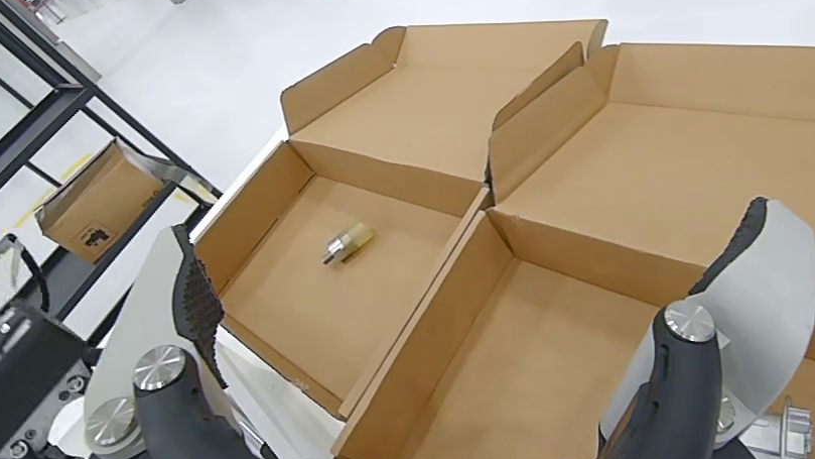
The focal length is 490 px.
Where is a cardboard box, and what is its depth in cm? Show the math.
Location: (102, 201)
Edge pixels: (80, 170), (133, 223)
Apparent span = sqrt((133 - 80)^2 + (223 - 170)^2) = 75 px
Real span: about 20.4 cm
Distance from the camera = focal length * real span / apparent span = 490 * 20.4 / 75 = 133.3 cm
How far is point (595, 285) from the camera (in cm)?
38.7
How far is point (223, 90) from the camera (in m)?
2.588
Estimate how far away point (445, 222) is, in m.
0.502
